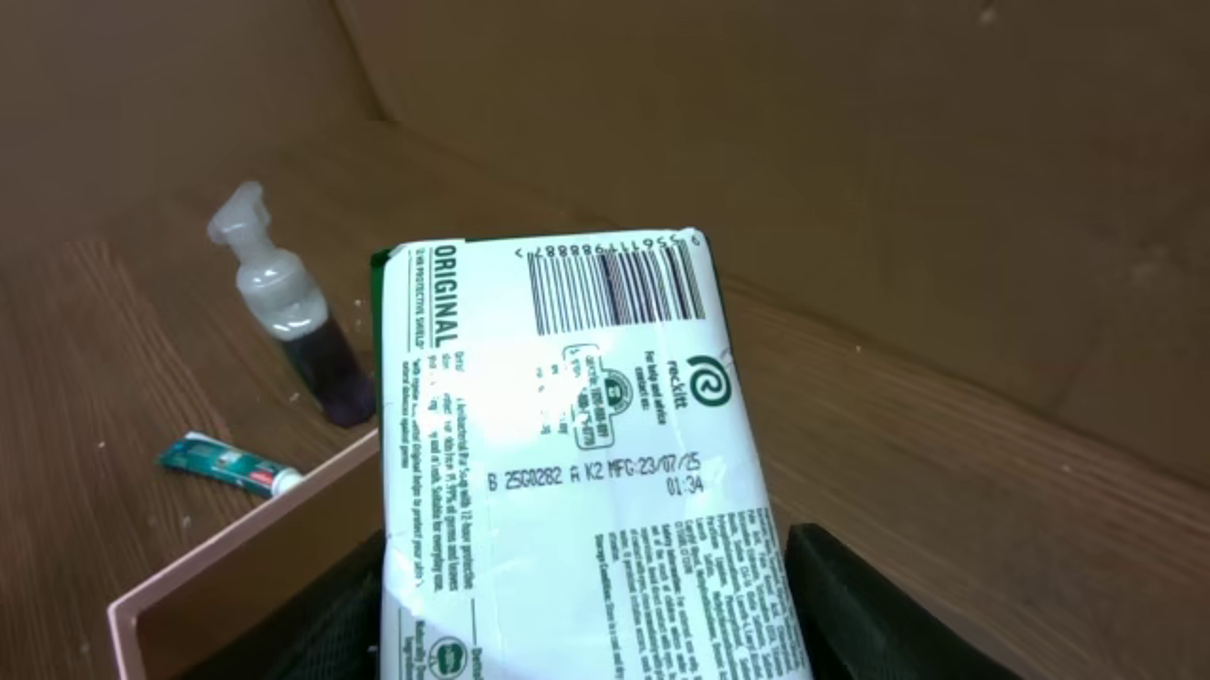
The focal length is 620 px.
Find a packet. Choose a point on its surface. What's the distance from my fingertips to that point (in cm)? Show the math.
Where the fingertips would meet: pixel (598, 562), depth: about 9.5 cm
Packet: pixel (581, 565), depth: about 7.3 cm
Ahead = object depth - fingertip depth = 7.3 - 9.5 = -2.2 cm
Right of the fingertips: about -0.2 cm
Down from the fingertips: about -0.7 cm
Straight-line distance = sqrt(ahead^2 + right^2 + down^2) = sqrt((-2.2)^2 + (-0.2)^2 + (-0.7)^2) = 2.3 cm
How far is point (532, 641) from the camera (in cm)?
7.0
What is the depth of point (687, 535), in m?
0.075
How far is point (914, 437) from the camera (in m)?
0.397
